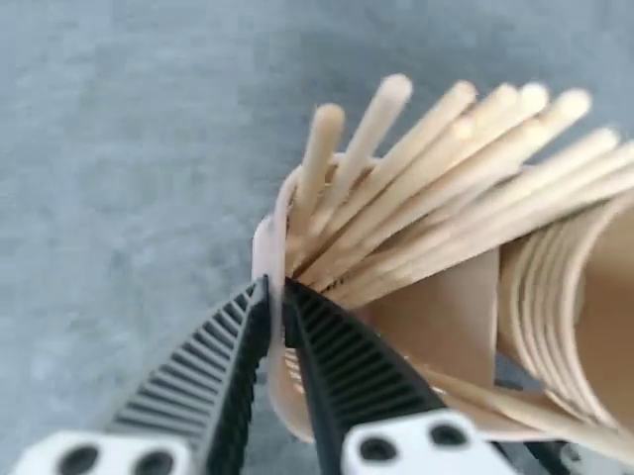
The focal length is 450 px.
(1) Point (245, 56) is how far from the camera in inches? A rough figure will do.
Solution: about 9 in
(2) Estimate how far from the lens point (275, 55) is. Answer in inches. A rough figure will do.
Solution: about 9 in
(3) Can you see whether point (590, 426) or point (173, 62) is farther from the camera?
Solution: point (173, 62)
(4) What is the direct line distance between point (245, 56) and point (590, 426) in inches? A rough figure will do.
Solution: about 9 in
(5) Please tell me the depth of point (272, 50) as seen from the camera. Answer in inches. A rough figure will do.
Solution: about 9 in
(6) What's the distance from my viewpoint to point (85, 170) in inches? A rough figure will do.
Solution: about 9 in
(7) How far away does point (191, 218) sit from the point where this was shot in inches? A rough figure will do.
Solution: about 10 in
